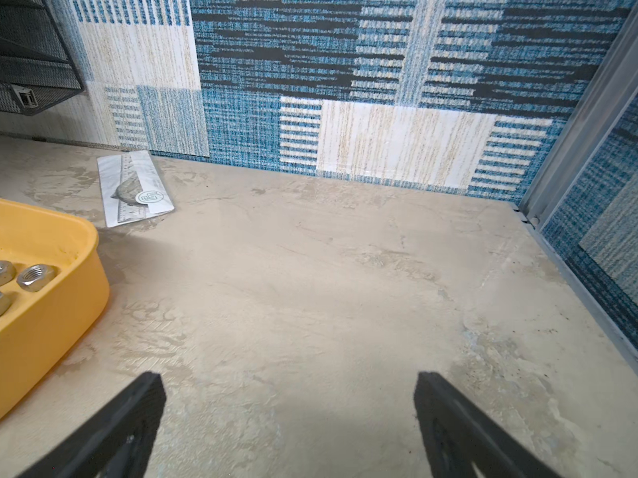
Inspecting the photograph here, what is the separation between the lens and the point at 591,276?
38.1 cm

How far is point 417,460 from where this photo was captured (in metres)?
0.178

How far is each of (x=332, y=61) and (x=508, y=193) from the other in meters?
0.347

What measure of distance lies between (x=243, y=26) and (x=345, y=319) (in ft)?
1.376

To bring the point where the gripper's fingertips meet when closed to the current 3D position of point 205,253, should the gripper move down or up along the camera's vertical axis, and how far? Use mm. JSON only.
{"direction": "up", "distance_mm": 35}

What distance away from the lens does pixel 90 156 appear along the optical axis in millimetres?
455

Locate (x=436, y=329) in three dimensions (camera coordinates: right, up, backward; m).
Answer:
(0.103, -0.075, -0.254)

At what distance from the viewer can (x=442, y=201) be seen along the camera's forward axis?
0.424 metres

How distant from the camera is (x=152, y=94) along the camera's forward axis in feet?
1.519

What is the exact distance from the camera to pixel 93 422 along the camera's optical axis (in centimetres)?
6.4

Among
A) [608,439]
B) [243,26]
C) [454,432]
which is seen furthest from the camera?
[243,26]

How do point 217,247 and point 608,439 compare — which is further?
point 217,247

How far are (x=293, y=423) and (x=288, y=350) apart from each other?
50 mm

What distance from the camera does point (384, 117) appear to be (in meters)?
0.439

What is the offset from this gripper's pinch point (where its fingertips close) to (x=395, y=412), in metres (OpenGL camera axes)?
(0.062, -0.064, -0.102)

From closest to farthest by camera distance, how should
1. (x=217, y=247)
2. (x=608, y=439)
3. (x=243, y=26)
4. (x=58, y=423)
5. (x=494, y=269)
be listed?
1. (x=58, y=423)
2. (x=608, y=439)
3. (x=217, y=247)
4. (x=494, y=269)
5. (x=243, y=26)

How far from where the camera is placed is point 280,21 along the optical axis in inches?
15.22

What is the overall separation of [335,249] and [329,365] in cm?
13.6

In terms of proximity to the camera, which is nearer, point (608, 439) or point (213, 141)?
point (608, 439)

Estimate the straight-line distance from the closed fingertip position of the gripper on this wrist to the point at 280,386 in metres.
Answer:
0.117

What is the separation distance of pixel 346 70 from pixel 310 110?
0.251 ft

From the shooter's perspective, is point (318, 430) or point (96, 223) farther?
point (96, 223)

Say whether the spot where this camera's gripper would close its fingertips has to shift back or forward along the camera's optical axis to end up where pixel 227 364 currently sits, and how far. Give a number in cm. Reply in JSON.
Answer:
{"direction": "forward", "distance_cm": 11.0}

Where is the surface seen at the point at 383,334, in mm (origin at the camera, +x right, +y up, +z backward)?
(55, -77, -244)

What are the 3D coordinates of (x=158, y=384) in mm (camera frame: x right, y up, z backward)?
(-56, -47, -88)

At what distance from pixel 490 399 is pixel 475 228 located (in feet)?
0.730

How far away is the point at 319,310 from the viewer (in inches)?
10.03
